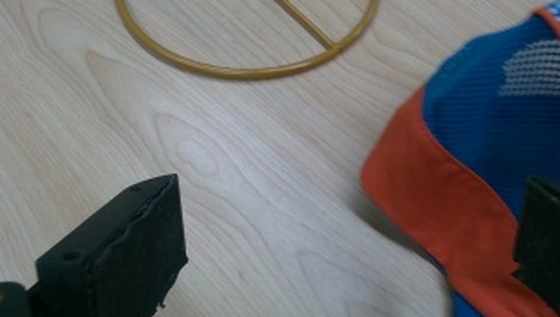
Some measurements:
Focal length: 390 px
[INFO] camera distance the spot at <410, 27> minus the spot at <247, 158>: 36 mm
[INFO] the spot at <360, 165> to the spot at <415, 137> straight line: 46 mm
[INFO] depth at the spot at <415, 137>: 139 mm
[INFO] farther of the spot at <190, 45> and the spot at <360, 165>: the spot at <190, 45>
[INFO] camera depth of the spot at <197, 94>: 201 mm
[INFO] the spot at <323, 130> camera distance: 191 mm
